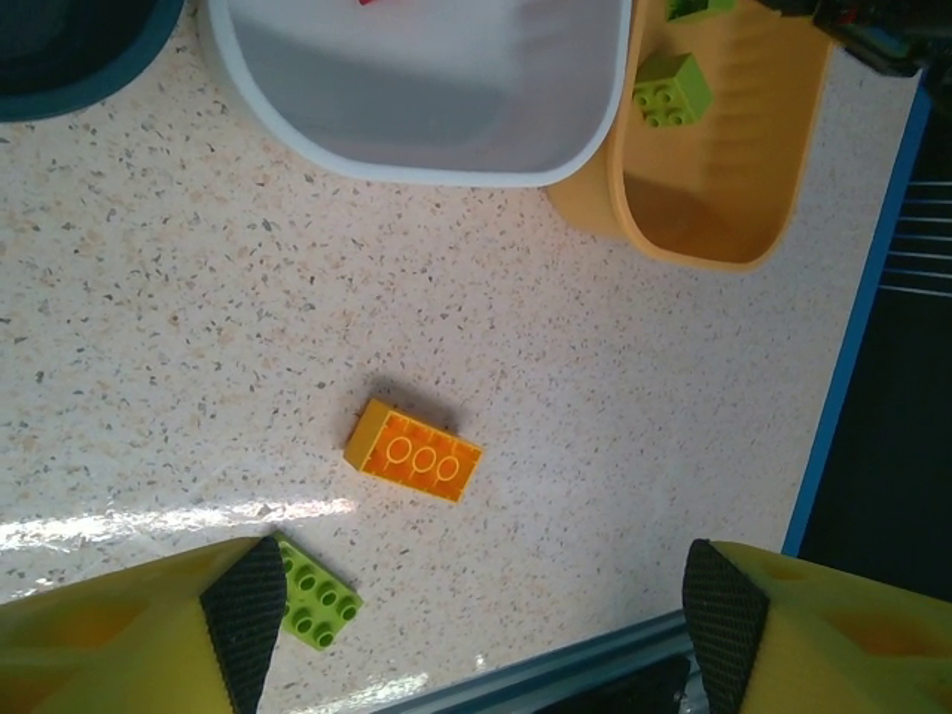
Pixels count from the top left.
If a bug swapped left and right in a detector, which object would it wrongly call the right one, the green lego at <673, 92> or the orange lego at <394, 446>? the orange lego
If you crop this photo from the bottom edge upward, is the orange lego at <394, 446> the last of the two to be cut away, compared with the green lego at <673, 92>? no
Consider two statements: the orange lego at <394, 446> is to the right of the green lego at <673, 92>, and the orange lego at <394, 446> is to the left of the green lego at <673, 92>. Which statement holds, the second claim or the first claim? the second claim
Which is nearer to bumping into the bottom border of the picture: the green lego at <673, 92> or the orange lego at <394, 446>? the orange lego
